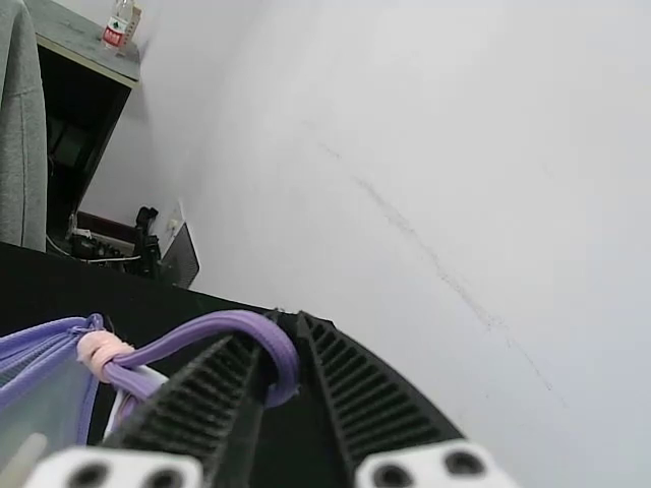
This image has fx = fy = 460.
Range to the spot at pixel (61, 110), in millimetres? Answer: About 1739mm from the camera.
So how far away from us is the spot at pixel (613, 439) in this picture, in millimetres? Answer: Estimated at 481mm.
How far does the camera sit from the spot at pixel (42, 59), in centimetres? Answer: It's 158.1cm away.
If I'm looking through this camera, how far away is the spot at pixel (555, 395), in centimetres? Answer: Approximately 53.8cm.
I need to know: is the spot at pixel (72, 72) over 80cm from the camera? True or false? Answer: True.
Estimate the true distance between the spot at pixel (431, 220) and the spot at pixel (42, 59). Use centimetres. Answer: roughly 152.4cm
